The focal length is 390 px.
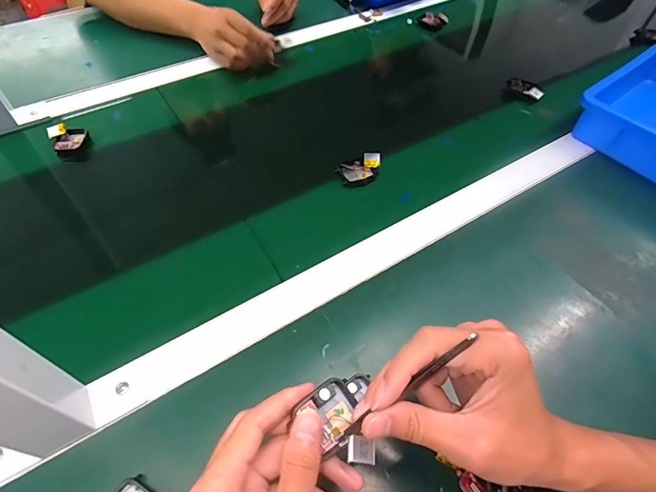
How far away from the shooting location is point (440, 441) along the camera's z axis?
9.23 inches

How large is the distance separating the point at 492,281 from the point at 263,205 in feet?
3.20

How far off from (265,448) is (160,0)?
67.0cm

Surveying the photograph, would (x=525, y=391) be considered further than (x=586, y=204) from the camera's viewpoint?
No

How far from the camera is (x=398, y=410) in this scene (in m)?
0.24

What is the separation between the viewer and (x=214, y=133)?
1164 millimetres

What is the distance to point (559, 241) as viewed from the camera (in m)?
0.45

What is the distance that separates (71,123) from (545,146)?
66.2 centimetres

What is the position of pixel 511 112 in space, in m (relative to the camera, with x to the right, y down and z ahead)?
(0.280, -0.206, 0.607)

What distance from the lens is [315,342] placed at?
0.36 m

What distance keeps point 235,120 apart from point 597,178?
93.9 cm

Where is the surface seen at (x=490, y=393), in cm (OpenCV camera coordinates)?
(9.3, 8.4, 23.7)

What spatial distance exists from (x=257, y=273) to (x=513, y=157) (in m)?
0.41

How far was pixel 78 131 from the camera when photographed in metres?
0.50

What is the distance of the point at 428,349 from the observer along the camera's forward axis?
0.777 ft

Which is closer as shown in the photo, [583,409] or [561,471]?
[561,471]

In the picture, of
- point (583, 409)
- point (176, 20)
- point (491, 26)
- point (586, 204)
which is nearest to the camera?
point (583, 409)

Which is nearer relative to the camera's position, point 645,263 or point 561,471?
point 561,471

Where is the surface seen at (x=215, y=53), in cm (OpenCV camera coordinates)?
(-17.8, -30.4, 59.5)

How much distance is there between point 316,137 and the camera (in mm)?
1317

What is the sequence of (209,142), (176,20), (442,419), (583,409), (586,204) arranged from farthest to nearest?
(209,142)
(176,20)
(586,204)
(583,409)
(442,419)

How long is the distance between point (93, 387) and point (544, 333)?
15.90 inches

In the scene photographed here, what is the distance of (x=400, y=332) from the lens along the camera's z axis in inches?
14.72
